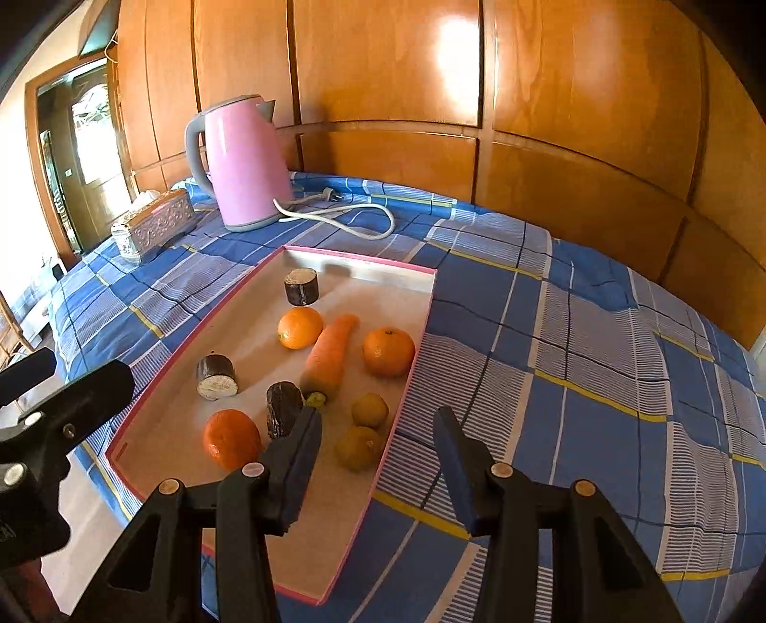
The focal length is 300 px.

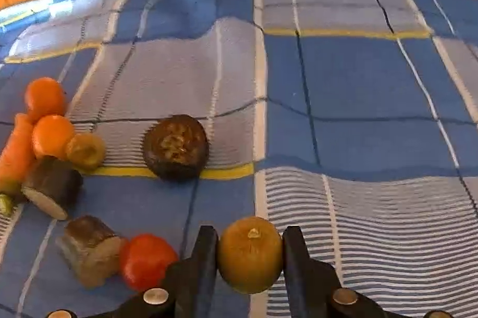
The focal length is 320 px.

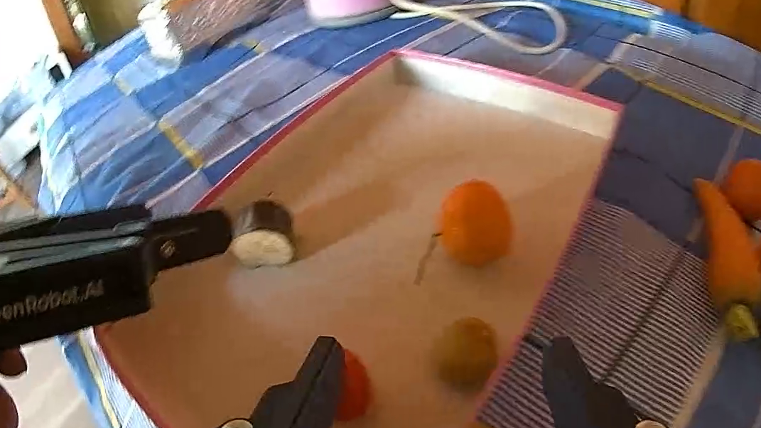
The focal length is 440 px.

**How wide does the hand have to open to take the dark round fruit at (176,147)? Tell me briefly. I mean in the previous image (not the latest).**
Somewhere near 4.0 cm.

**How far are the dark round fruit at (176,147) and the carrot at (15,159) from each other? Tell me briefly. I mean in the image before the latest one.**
Around 12.5 cm, point to point.

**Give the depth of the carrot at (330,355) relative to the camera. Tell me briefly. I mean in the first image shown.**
21.9 cm, roughly.

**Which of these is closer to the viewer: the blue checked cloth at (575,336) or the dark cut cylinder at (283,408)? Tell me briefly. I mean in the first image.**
The dark cut cylinder is nearer the lens.

